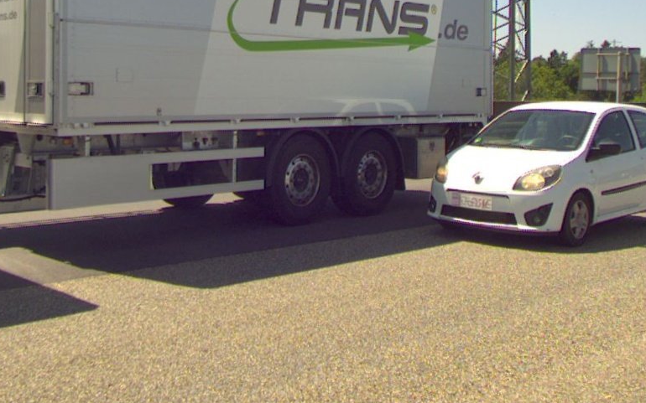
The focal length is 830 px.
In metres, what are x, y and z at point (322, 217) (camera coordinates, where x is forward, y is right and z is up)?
(10.43, -0.02, -0.18)

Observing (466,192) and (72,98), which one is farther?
(466,192)

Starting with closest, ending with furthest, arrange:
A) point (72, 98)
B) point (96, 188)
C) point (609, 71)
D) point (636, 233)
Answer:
point (72, 98) → point (96, 188) → point (636, 233) → point (609, 71)

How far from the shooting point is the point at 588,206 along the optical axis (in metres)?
9.08

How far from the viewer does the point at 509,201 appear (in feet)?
29.3

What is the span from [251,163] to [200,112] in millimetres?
1213

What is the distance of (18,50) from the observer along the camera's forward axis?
7724 mm

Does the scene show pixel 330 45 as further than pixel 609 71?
No

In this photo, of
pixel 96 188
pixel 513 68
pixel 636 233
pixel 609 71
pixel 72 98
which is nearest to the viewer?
pixel 72 98

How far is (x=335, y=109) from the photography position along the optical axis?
397 inches

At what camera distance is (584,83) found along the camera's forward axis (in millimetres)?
37303

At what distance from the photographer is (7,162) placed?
821 centimetres

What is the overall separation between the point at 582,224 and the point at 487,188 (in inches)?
40.0

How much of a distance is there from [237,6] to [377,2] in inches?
95.3

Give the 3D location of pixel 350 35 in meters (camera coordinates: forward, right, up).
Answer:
(10.08, 0.32, 1.93)

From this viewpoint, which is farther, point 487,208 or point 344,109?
point 344,109

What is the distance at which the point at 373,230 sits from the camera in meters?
9.57

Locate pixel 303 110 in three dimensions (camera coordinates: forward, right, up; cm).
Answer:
(976, -24, 103)

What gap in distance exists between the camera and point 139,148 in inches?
340

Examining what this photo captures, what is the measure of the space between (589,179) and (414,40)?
309cm

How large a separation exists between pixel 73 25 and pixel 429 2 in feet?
18.2

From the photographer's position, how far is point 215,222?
32.1 ft

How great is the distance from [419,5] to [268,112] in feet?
10.4
